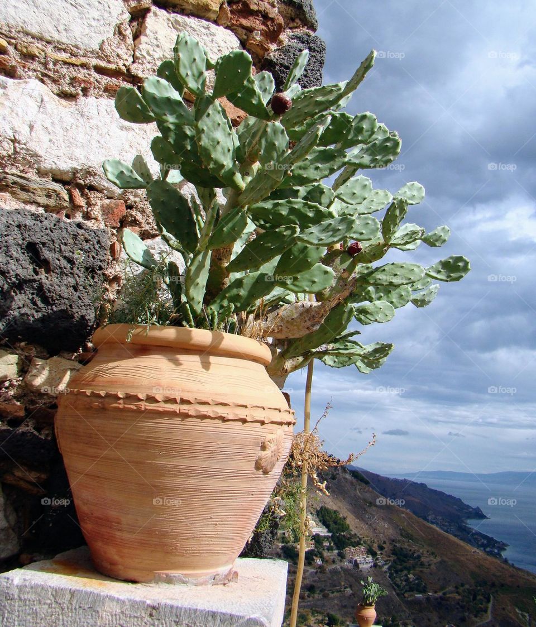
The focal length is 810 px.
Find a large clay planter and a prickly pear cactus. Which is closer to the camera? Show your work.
Large clay planter: pixel (172, 449), depth ≈ 175.3 cm
Prickly pear cactus: pixel (276, 209), depth ≈ 195.9 cm
Depths: 175.3 < 195.9
Closer to the camera: large clay planter
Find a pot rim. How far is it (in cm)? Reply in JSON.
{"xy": [184, 340], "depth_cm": 186.5}
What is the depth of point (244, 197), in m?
1.94
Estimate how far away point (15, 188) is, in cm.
212.6
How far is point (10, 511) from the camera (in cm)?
201.1
